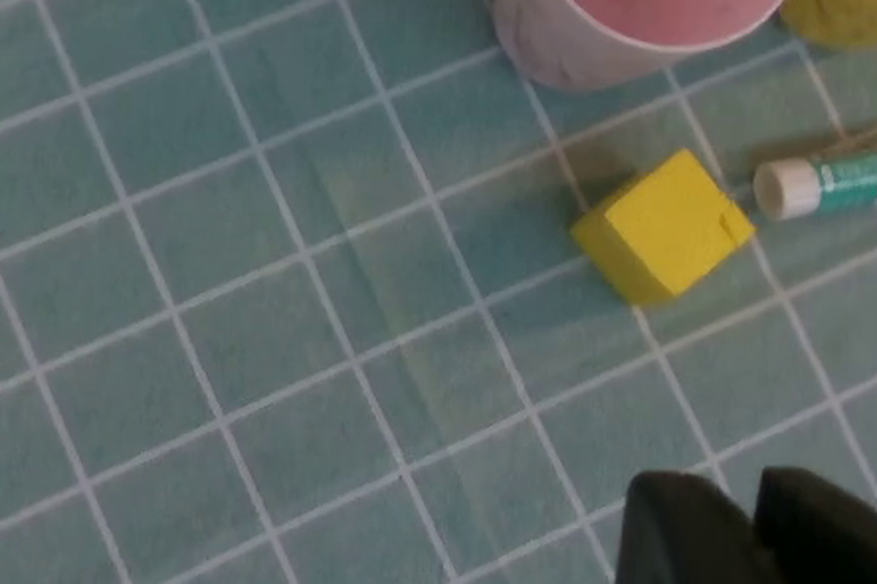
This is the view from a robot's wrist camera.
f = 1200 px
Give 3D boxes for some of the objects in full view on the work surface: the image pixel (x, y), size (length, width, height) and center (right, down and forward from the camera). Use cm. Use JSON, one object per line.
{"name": "yellow cube", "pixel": [654, 238], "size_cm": [3.9, 3.6, 3.7], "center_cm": [6.7, -1.9, 40.5]}

